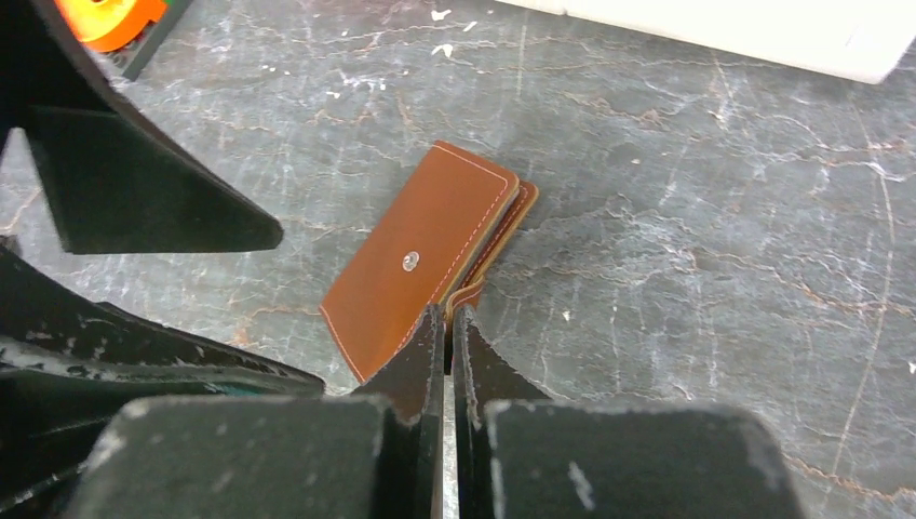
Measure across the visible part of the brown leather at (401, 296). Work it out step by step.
Physical span ≈ 10.2 cm
Edges: (350, 367), (496, 165)
Apparent span = √((496 − 350)² + (367 − 165)²) = 249 px
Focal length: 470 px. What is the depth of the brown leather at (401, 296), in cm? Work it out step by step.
Distance from the camera = focal length × physical span / apparent span = 470 × 10.2 / 249 = 19.3 cm
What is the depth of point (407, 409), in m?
0.072
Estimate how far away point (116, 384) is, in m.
0.103
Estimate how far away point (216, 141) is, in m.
0.308
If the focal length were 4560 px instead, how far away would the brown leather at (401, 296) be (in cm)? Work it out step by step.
Distance from the camera = focal length × physical span / apparent span = 4560 × 10.2 / 249 = 186.8 cm
